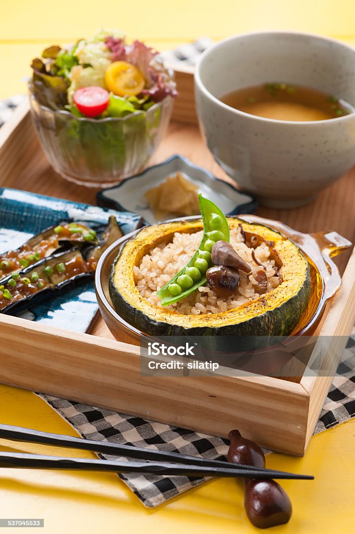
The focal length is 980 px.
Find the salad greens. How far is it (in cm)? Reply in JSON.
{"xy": [93, 73], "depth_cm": 73.9}
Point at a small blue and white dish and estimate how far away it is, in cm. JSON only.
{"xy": [159, 174], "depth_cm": 75.9}
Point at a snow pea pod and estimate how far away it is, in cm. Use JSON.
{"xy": [199, 257], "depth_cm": 58.4}
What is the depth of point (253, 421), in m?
0.567
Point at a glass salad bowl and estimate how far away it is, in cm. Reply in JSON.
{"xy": [99, 142], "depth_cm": 72.8}
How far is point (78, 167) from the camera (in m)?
0.750
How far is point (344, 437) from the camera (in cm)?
58.6
